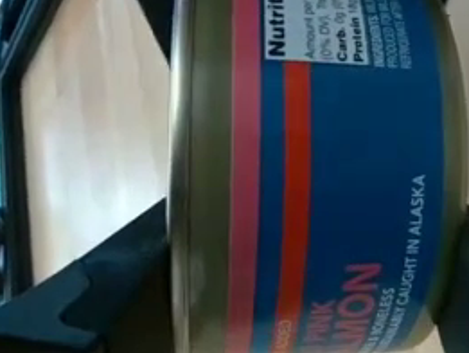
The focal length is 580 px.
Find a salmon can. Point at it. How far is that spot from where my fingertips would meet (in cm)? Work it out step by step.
Where the fingertips would meet: pixel (312, 216), depth ≈ 11.0 cm
Salmon can: pixel (311, 152), depth ≈ 7.9 cm
Ahead = object depth - fingertip depth = 7.9 - 11.0 = -3.1 cm
Right of the fingertips ≈ -0.3 cm
Down from the fingertips ≈ -1.4 cm
Straight-line distance = √(ahead² + right² + down²) = √((-3.1)² + (-0.3)² + (-1.4)²) = 3.4 cm
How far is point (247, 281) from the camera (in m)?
0.08
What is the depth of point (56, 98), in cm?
48.9
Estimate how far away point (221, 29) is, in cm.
8.2
